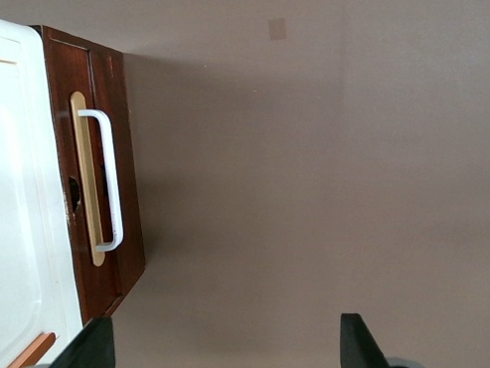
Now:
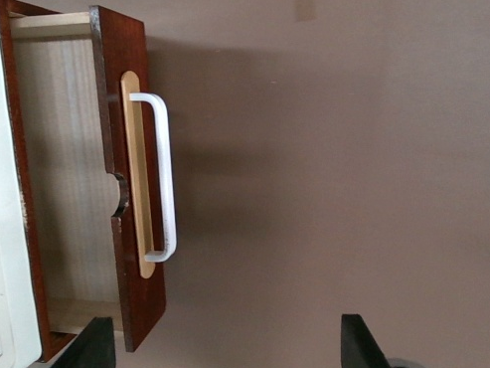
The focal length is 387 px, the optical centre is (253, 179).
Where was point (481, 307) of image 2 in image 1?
[428, 255]
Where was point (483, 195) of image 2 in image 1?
[422, 167]
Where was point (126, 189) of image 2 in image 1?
moved
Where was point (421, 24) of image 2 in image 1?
[367, 40]
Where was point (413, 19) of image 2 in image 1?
[361, 36]
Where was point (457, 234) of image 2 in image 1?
[406, 199]
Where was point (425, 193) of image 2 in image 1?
[380, 170]
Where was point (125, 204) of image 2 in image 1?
moved
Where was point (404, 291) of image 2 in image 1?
[370, 251]
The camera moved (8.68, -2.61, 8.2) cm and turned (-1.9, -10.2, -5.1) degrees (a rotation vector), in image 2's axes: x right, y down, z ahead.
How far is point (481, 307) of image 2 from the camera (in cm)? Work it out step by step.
In image 1: (428, 255)
Lens distortion: small
With the camera's turn undone = (428, 255) rotated by (1.9, 10.2, 5.1) degrees = (510, 269)
Shift in y = 269 - 307 = -38 px
Pixels from centre = 269 - 179 = 90 px
Depth = (focal length * move down - pixels from centre * move ahead) / shift = (387 * (-2.61) - 90 * 8.2) / (-38) = (-1010.07 - 738) / (-38) = -1748.07 / (-38) = 46.0 cm
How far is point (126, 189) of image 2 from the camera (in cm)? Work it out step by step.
In image 1: it moved, so can't triangulate
Depth by eye: about 33.2 cm
